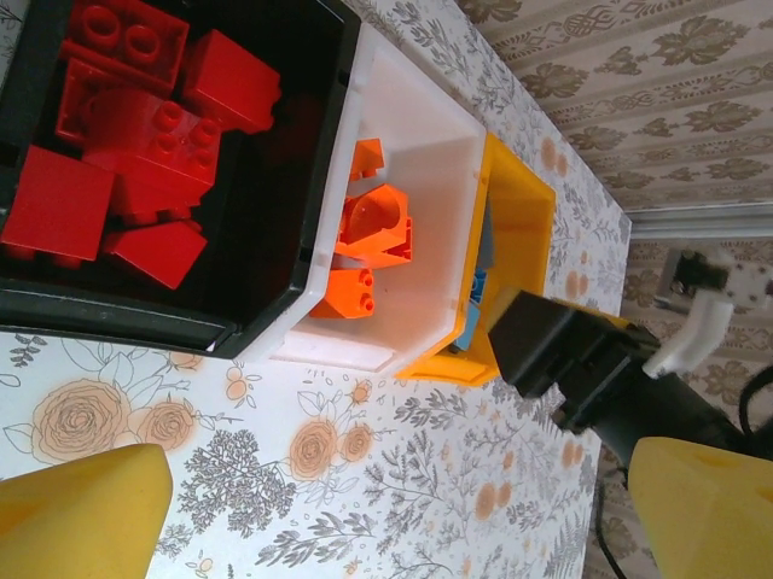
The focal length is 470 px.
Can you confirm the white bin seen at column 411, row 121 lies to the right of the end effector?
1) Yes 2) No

1

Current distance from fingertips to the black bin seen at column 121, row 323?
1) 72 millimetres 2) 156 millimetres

2

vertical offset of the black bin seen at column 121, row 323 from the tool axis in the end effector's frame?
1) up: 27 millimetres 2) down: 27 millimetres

2

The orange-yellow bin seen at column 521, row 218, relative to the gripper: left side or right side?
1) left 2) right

2

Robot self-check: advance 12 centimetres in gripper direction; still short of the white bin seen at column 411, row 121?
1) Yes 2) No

1

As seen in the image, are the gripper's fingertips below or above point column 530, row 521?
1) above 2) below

1

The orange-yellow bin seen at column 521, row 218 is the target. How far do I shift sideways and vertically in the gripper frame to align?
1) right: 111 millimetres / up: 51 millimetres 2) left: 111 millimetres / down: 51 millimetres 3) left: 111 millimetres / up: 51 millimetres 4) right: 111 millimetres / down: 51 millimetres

4

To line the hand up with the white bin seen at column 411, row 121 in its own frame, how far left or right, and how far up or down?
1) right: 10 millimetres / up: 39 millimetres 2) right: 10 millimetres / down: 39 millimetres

1

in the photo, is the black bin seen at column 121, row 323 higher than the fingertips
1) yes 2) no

1

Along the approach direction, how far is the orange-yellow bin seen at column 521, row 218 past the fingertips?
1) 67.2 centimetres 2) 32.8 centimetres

2

